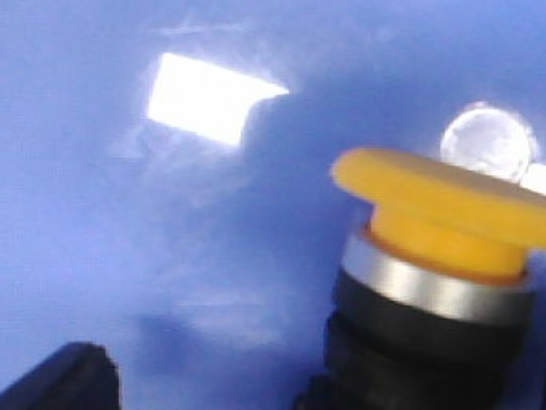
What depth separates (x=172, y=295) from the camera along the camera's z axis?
142mm

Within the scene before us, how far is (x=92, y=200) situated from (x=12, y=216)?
0.58 inches

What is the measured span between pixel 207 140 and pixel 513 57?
55mm

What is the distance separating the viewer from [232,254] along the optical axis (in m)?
0.141

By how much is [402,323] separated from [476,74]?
0.050 meters

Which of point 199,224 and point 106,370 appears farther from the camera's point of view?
point 199,224

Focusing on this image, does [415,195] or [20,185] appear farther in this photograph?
[20,185]

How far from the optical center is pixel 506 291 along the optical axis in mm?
106

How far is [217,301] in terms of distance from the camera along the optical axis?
0.464 ft

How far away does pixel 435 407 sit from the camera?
0.356ft

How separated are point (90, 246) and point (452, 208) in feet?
0.228

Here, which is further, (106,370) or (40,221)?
(40,221)

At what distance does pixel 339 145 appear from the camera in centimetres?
13.7

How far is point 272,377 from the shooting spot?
14.1 cm

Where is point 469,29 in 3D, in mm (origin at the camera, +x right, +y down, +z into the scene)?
(34, -30, 134)

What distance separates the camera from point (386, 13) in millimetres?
135

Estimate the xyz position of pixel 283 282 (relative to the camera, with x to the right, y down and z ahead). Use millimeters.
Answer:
(2, 14, 140)

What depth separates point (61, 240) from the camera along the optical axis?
0.473 feet

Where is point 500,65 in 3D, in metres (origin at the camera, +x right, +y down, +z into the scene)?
(0.039, -0.024, 0.133)

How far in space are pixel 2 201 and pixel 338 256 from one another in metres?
0.061
